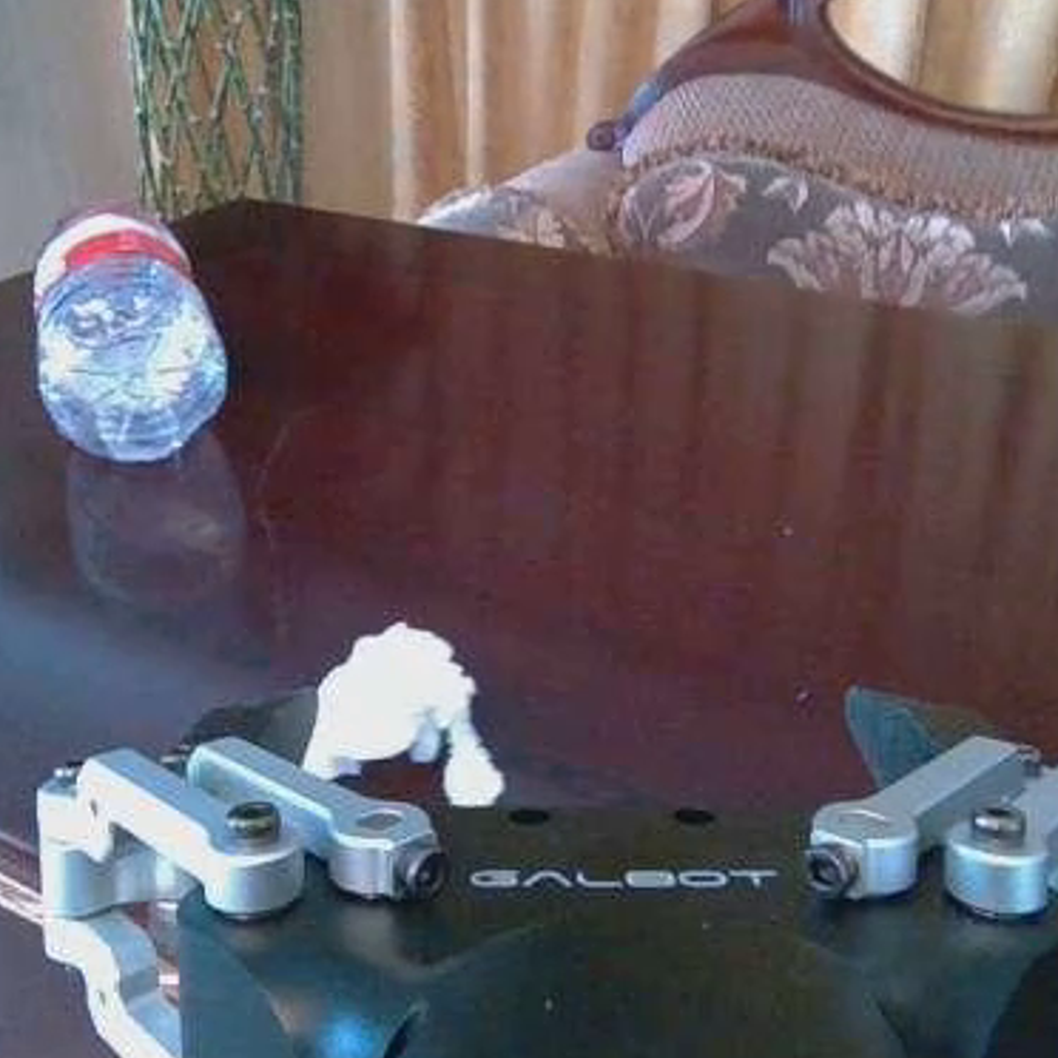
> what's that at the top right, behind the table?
a floral upholstered seat
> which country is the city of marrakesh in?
marrakesh is in morocco.
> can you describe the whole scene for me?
a gripper with silver metal links reaches over a glossy dark brown table, close to a crumpled white scrap. a clear plastic bottle with a red and white label lies further back on the left. behind the table there's a floral upholstered seat with a wooden frame and some golden curtains.
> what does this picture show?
a robot gripper is over a shiny dark table with a crumpled white scrap and a clear plastic bottle on it.
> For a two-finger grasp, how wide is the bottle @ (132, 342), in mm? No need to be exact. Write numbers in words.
sixty-four millimetres
